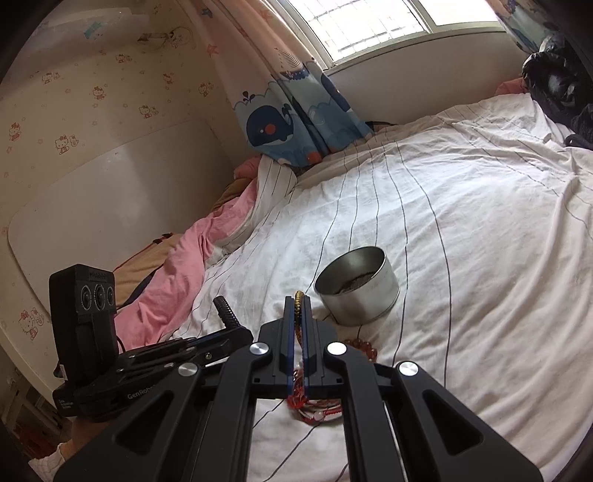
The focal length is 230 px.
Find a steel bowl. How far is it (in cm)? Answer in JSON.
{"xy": [365, 298], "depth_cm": 23.2}
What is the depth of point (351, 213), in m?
0.53
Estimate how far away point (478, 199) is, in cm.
27.7
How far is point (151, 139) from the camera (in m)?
0.91
